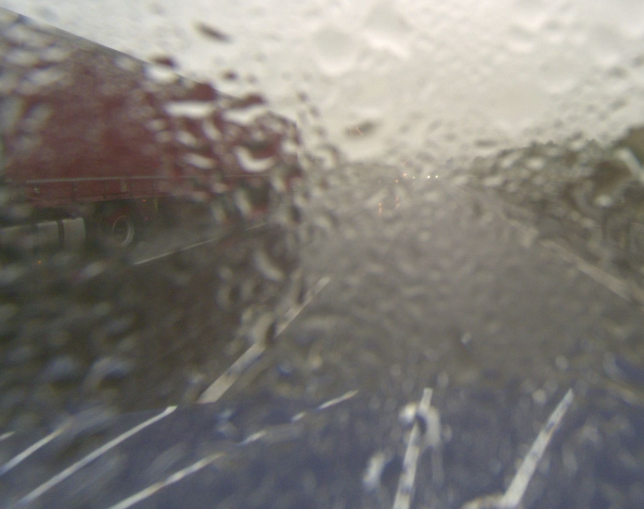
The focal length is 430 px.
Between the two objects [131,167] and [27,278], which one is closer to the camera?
[27,278]

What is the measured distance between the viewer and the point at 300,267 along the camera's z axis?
8031mm

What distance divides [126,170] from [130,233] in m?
1.34

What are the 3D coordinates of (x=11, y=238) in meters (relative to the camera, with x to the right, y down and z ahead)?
(-4.19, -0.35, 7.45)

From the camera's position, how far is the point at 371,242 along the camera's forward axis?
33.2 ft

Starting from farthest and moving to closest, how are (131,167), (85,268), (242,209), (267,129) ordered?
1. (267,129)
2. (242,209)
3. (131,167)
4. (85,268)

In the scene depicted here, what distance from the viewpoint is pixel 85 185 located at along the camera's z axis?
28.1ft

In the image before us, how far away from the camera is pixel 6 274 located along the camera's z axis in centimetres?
742

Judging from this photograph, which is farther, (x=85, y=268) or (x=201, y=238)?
(x=201, y=238)

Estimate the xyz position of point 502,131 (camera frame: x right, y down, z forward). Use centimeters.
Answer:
(131, -87, 281)

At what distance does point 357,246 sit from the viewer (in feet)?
32.5

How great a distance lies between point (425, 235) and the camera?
10017 mm

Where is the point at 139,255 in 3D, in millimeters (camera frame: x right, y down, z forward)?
(-3220, -90, 9312)

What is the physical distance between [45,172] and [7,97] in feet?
3.89

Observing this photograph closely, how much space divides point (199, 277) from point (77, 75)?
409 centimetres

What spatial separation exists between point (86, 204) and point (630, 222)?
400 inches

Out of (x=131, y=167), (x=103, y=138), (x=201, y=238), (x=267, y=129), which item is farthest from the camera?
(x=267, y=129)

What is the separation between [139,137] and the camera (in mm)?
9775

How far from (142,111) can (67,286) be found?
386cm

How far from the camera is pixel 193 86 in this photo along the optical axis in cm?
1134

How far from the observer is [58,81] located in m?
7.86

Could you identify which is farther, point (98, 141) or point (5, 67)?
point (98, 141)

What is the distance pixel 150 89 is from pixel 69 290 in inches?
182
